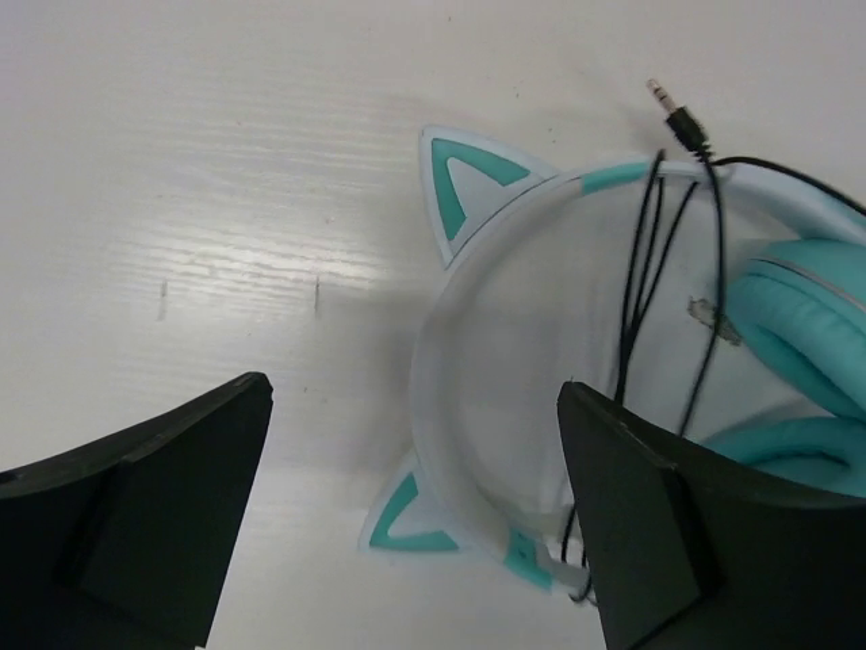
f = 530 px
For the next grasp on the cat ear at (474, 175), shift left or shift right? right
Along the gripper's pointing direction, how far is the fingertip plane from the cat ear at (474, 175) in mm? Number only. 99
